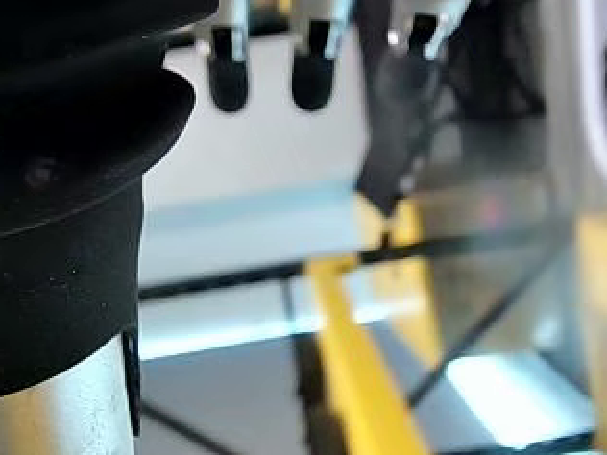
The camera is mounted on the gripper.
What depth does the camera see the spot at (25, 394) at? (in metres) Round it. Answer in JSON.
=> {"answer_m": 0.07}
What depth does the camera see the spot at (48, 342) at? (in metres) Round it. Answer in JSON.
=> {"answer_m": 0.07}
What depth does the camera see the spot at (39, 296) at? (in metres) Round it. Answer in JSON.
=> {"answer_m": 0.07}
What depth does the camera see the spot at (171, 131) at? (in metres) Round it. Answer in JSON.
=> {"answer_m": 0.07}
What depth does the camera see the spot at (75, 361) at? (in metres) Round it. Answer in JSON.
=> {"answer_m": 0.07}
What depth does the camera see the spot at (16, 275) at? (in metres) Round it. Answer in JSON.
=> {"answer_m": 0.06}
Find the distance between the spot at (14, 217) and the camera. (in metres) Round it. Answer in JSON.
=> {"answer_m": 0.05}
